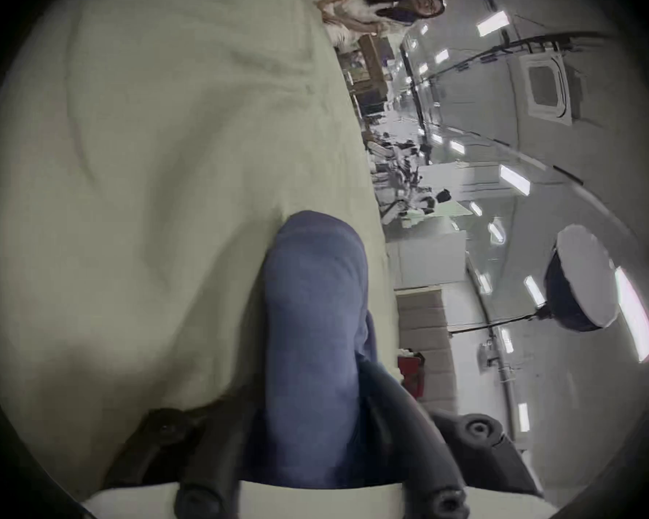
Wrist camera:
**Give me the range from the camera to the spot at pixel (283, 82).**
Approximately 15.4 cm

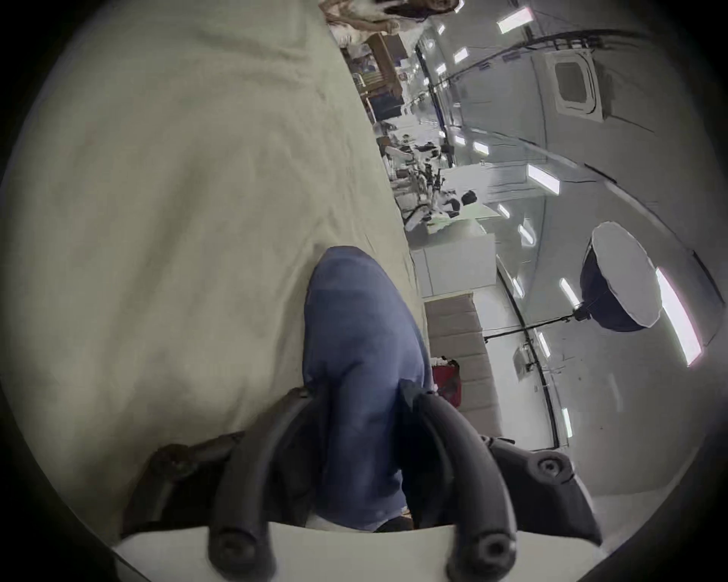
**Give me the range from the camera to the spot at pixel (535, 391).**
Approximately 444.7 cm

